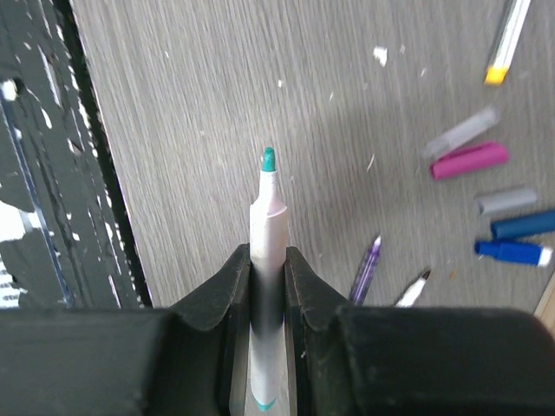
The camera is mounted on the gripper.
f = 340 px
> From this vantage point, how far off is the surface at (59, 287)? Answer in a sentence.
It's 268mm away.
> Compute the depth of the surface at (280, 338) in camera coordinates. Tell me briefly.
Close to 133mm.
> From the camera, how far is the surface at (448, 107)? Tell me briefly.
Looks like 206mm.
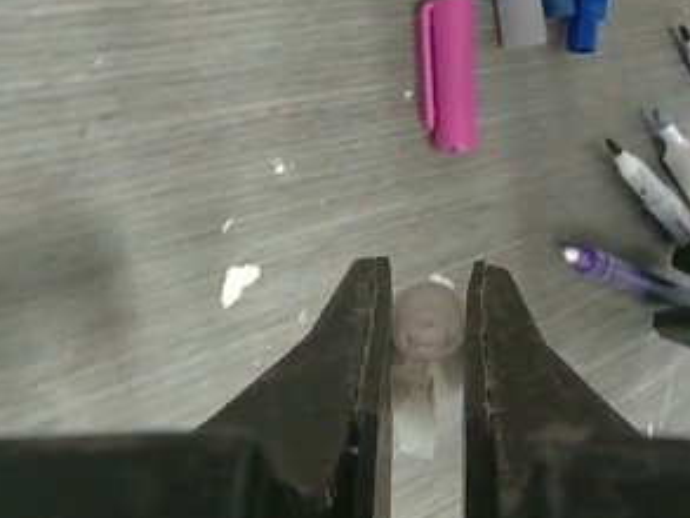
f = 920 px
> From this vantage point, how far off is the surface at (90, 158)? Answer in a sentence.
It's 181mm away.
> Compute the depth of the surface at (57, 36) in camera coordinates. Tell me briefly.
Close to 175mm.
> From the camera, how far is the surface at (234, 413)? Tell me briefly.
Looks like 90mm.
